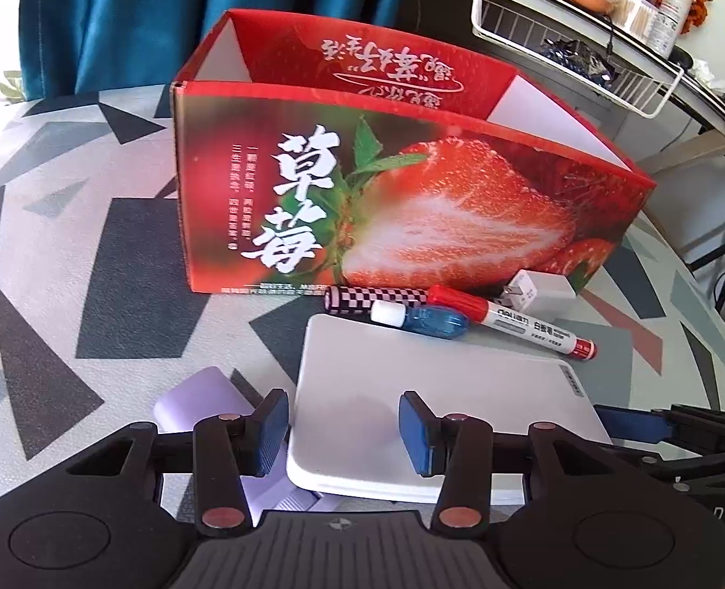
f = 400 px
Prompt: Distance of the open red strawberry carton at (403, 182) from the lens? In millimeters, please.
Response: Roughly 194 mm from the viewpoint.

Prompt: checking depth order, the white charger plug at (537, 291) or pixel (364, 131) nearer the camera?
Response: Pixel (364, 131) is closer.

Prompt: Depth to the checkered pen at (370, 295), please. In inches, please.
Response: I'd say 9.4 in.

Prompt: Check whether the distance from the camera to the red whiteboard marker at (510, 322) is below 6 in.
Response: no

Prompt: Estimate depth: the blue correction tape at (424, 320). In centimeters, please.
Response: I'd estimate 23.2 cm.

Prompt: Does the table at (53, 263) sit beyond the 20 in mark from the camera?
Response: no

